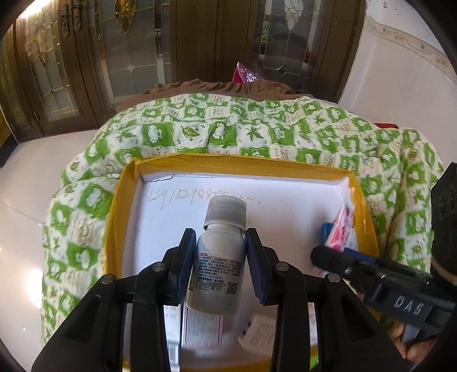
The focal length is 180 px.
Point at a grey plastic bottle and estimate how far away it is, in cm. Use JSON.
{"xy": [220, 257], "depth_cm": 9.1}
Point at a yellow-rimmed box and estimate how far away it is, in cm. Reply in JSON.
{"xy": [237, 162], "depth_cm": 20.2}
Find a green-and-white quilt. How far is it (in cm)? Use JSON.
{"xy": [257, 132], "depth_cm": 24.1}
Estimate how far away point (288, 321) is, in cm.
4.4
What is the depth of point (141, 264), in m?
0.160
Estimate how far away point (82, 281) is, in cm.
13.5
